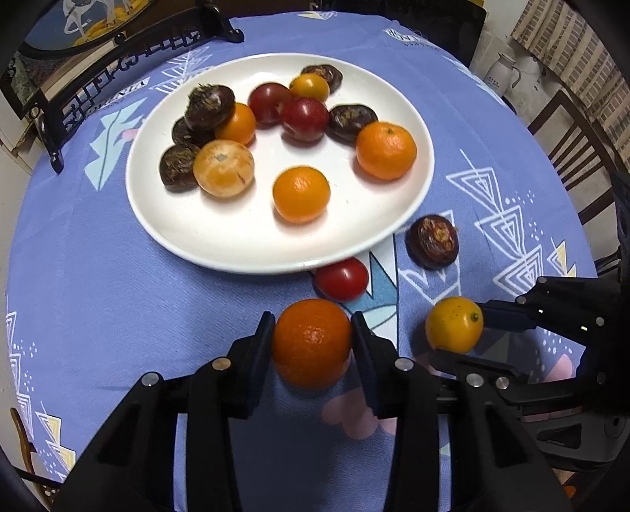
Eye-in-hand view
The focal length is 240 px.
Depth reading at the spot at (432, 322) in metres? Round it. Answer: 0.12 meters
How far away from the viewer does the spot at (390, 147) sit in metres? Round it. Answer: 0.15 meters
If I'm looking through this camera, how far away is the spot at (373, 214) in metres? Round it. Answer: 0.16 meters
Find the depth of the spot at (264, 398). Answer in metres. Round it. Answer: 0.13 meters
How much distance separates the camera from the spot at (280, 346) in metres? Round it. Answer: 0.10 meters
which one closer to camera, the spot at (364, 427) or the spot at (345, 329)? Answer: The spot at (345, 329)
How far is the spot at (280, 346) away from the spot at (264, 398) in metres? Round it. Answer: 0.06 meters
